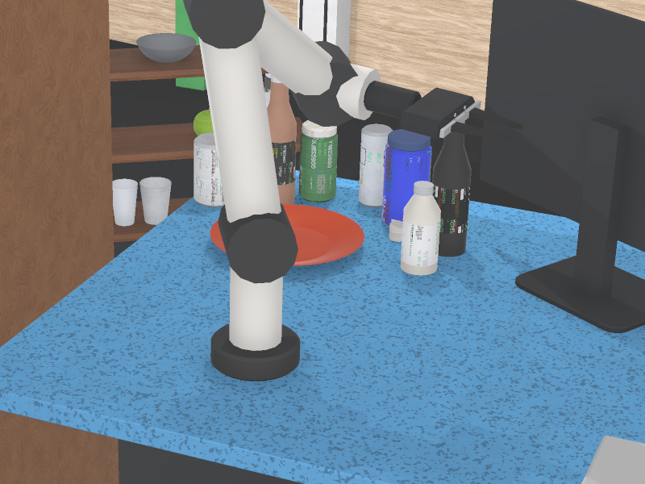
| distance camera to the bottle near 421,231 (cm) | 249 |
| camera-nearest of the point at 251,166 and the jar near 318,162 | point at 251,166 |
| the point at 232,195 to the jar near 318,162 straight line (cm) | 64 |
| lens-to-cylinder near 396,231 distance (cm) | 262 |
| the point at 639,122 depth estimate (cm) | 232 |
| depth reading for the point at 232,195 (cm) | 211 |
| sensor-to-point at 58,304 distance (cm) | 238 |
